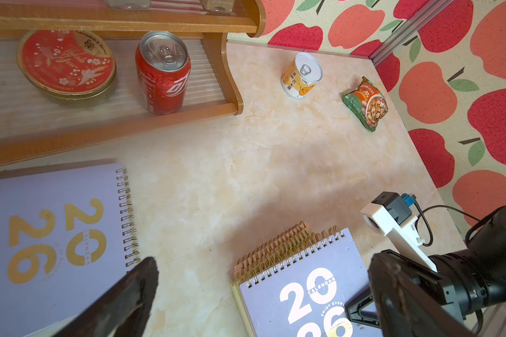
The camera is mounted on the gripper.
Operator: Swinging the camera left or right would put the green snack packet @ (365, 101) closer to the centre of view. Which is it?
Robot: Right
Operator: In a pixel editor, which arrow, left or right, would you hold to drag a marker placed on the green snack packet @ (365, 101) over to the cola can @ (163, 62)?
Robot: Left
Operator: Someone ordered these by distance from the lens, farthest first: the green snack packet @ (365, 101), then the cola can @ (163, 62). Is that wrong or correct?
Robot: Correct
